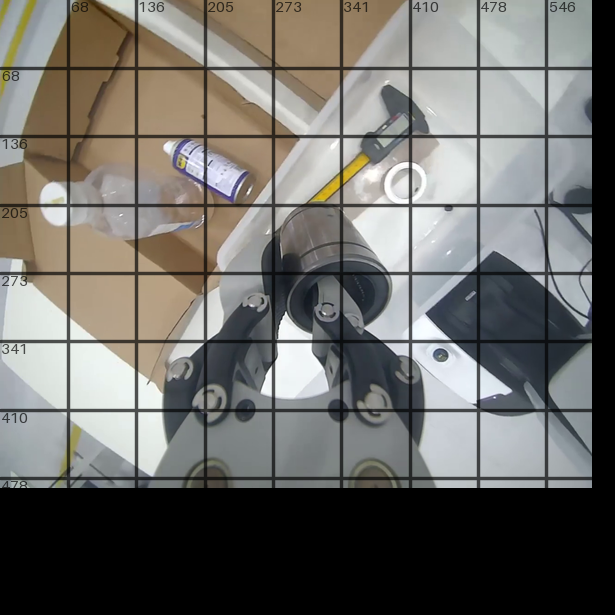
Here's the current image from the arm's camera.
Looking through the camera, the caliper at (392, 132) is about 0.25 metres away.
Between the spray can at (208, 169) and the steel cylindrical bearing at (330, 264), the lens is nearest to the steel cylindrical bearing.
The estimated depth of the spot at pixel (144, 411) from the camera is 0.43 metres.
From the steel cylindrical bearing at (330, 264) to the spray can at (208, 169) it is 0.21 metres.
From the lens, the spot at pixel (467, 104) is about 0.24 metres away.
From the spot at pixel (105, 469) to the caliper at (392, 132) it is 3.19 metres.
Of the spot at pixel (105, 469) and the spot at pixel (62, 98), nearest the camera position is the spot at pixel (62, 98).
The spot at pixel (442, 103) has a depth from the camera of 0.25 metres.
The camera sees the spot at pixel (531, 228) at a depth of 0.61 metres.
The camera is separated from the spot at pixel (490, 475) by 1.17 metres.
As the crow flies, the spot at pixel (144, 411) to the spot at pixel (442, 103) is 0.72 metres.
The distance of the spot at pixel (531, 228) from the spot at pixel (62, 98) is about 1.08 metres.
